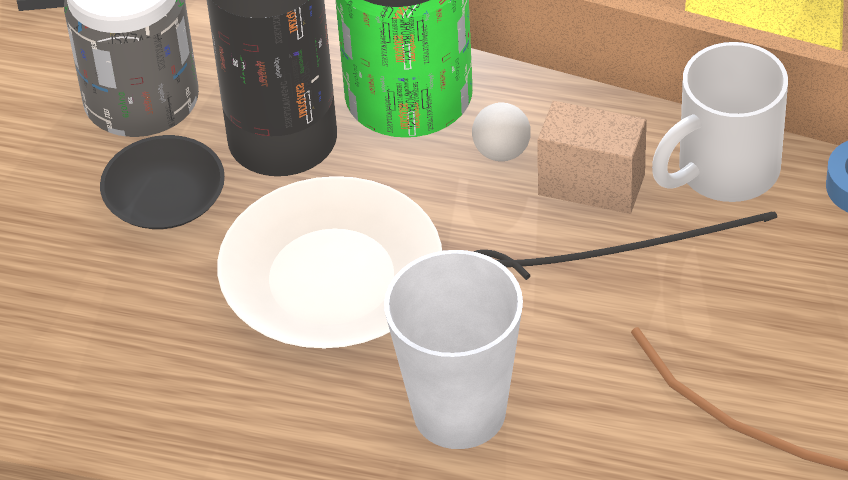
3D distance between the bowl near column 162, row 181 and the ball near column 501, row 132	23 cm
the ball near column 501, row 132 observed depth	179 cm
